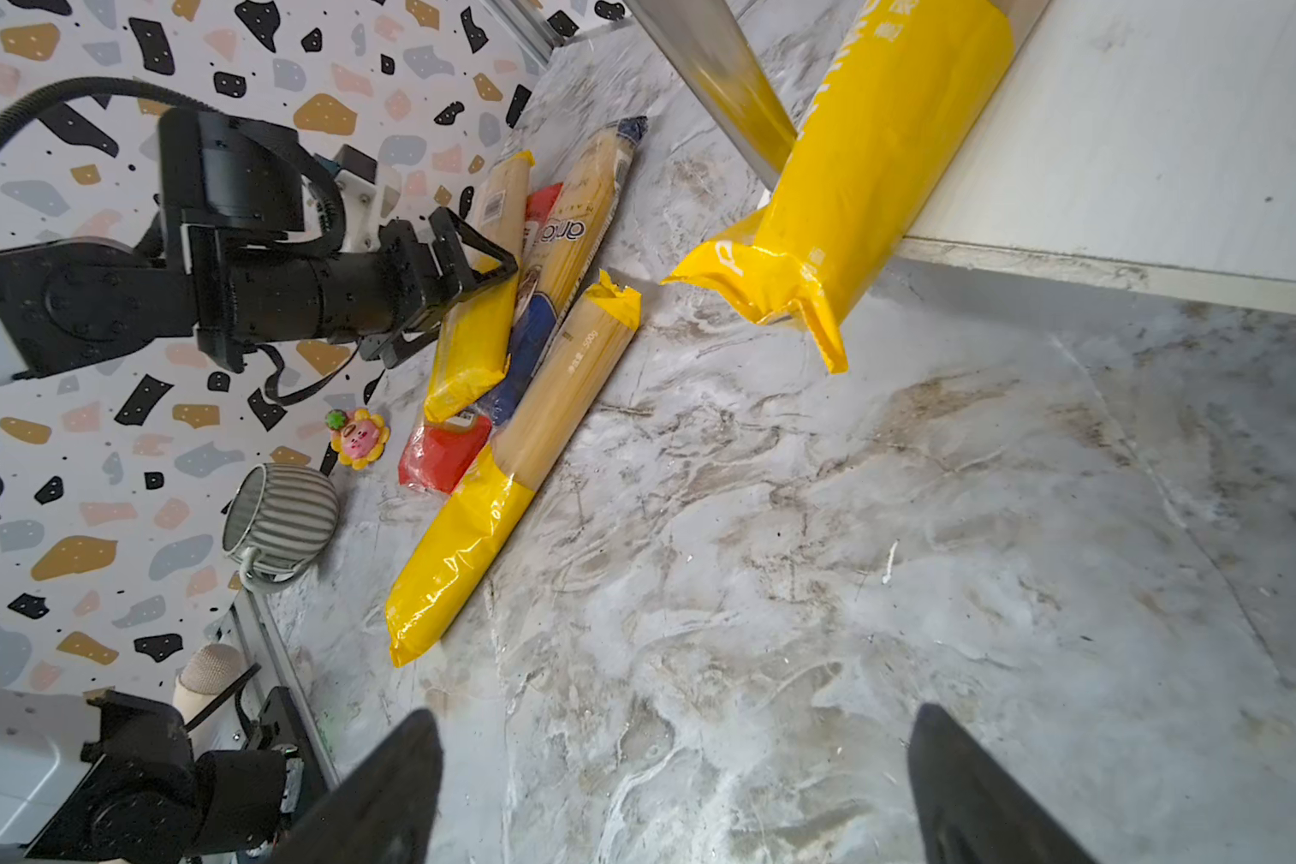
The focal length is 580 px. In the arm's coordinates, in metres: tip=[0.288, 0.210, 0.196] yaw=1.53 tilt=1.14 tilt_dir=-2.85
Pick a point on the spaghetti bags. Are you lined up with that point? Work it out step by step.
Spaghetti bags: pixel (479, 521)
Spot straight below the gripper: (945, 769)
Error right in the image ≈ -0.271 m
Error up in the image ≈ 0.147 m
Image right, in the arm's axes = (cos(yaw), sin(yaw)) = (cos(1.53), sin(1.53)) = (0.041, 0.999)
Image up, in the arm's axes = (-sin(yaw), cos(yaw)) = (-0.999, 0.041)
Move = error right × image right + error up × image up = -0.271 × (0.041, 0.999) + 0.147 × (-0.999, 0.041) = (-0.158, -0.265) m
Goal = tip + move = (0.288, 0.210) + (-0.158, -0.265) = (0.130, -0.055) m
Length of the move = √((-0.158)² + (-0.265)²) = 0.309 m
Lined up (within 0.02 m)? 0.309 ≥ 0.02, so no
